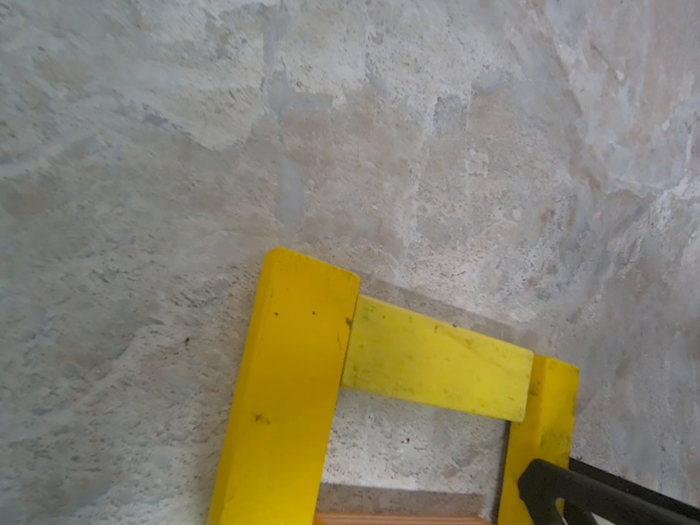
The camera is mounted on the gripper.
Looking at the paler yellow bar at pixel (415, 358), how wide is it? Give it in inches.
roughly 1.1 in

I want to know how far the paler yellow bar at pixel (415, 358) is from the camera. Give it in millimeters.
roughly 137 mm

